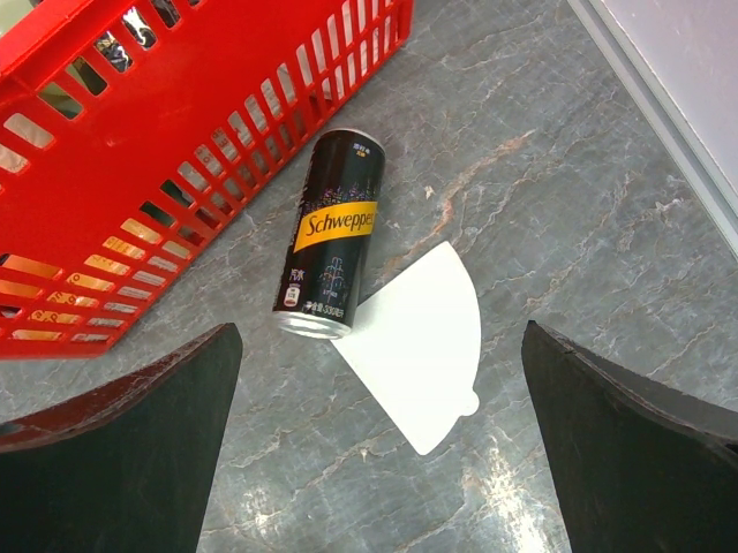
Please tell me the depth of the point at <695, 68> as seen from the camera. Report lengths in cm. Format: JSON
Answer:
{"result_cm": 39.0}
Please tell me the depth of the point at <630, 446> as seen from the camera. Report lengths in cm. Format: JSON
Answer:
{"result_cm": 8.3}
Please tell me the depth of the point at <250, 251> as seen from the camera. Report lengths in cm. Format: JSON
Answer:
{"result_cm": 40.7}
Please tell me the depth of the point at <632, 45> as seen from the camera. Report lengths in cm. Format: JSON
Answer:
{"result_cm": 42.3}
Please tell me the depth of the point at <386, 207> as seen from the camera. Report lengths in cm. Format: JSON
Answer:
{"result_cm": 40.2}
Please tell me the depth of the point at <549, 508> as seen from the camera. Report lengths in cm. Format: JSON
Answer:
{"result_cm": 32.5}
